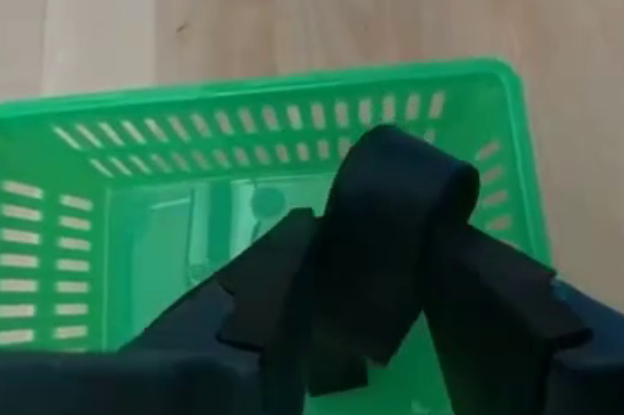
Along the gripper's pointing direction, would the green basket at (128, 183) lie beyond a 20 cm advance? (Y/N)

N.

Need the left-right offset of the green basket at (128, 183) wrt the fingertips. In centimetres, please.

Left by 7.8 cm.

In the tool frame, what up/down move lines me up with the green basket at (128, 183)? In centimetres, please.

Down by 2.7 cm.

